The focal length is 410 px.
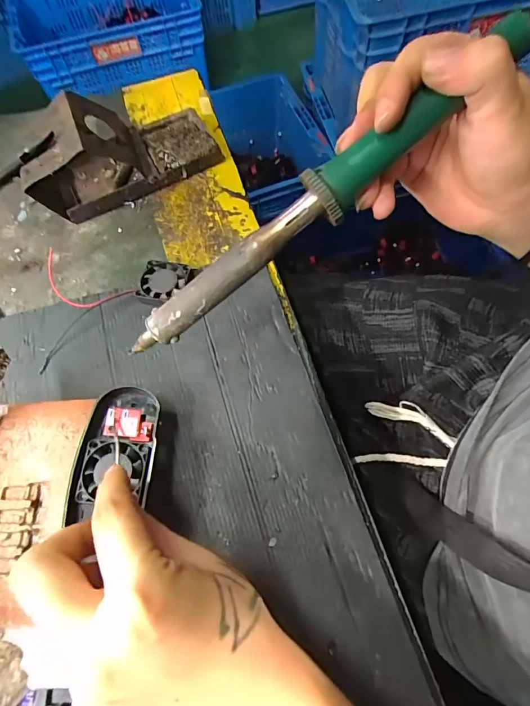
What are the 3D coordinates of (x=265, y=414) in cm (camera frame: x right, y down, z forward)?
(0.1, 4.6, 31.1)

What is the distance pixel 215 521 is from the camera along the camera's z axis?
0.927 ft

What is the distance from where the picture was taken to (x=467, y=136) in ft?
0.695

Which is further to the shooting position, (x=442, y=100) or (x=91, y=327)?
(x=91, y=327)

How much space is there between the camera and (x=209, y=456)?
0.301 m

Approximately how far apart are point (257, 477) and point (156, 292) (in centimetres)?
17.4

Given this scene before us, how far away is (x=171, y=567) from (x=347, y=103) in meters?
1.016

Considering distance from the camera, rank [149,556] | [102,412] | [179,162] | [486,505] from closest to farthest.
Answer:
[149,556]
[102,412]
[486,505]
[179,162]

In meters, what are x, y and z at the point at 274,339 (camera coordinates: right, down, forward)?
(0.008, -0.011, 0.336)

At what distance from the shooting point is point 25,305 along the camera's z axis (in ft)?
1.206

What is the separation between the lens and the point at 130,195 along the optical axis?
0.403 m

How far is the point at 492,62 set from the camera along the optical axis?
7.09 inches

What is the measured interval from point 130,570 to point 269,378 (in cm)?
17.8

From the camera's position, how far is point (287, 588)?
264 mm

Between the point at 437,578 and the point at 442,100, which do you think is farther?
the point at 437,578

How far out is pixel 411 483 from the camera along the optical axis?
36.5 cm

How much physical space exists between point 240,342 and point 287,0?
1822mm

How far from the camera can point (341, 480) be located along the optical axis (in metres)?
0.286

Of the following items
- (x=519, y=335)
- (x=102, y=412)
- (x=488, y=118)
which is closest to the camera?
(x=488, y=118)

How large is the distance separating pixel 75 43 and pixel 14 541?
146.6cm

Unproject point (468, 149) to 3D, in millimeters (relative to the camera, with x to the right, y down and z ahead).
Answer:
(106, -107, 216)

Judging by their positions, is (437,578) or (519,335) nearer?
(437,578)

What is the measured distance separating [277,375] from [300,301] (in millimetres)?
112
